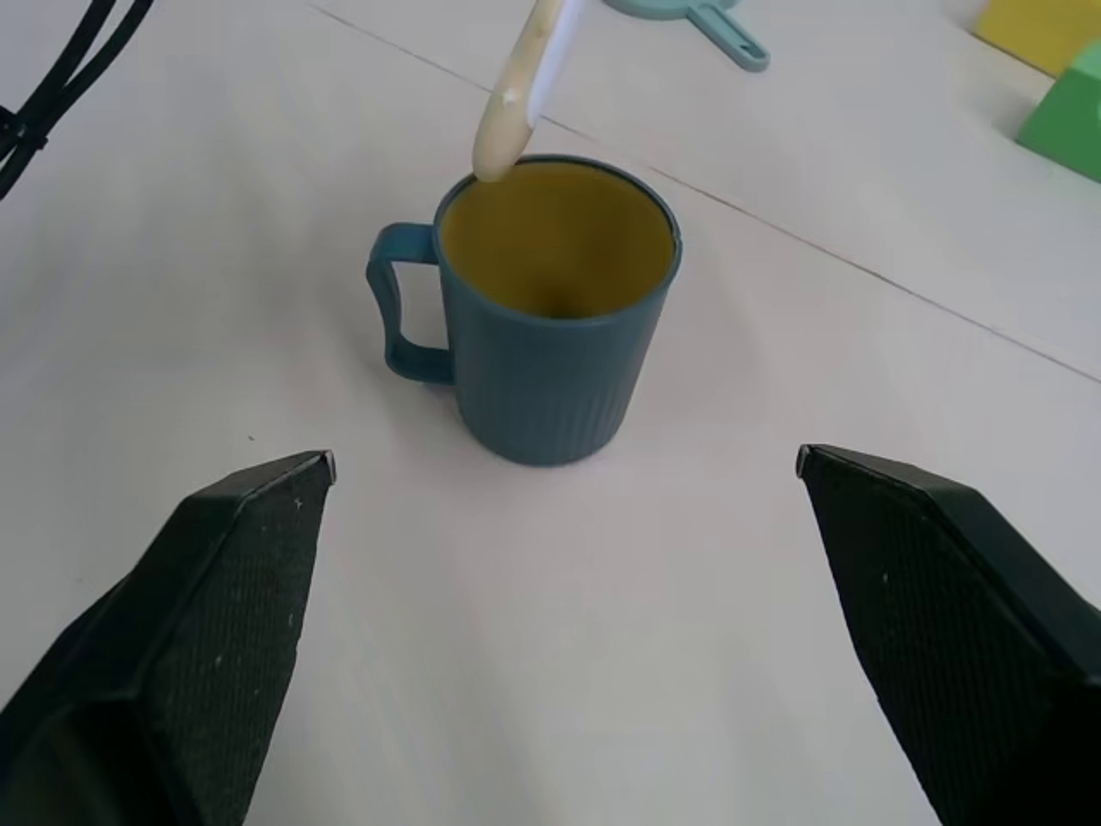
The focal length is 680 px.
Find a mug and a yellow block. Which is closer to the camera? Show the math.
Mug: at (556, 257), depth ≈ 24.2 cm
Yellow block: at (1045, 33), depth ≈ 47.5 cm
Compare the depths: 24.2 < 47.5
Closer to the camera: mug
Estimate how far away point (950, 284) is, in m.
0.34
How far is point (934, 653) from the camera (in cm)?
7.1
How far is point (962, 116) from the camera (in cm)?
43.5
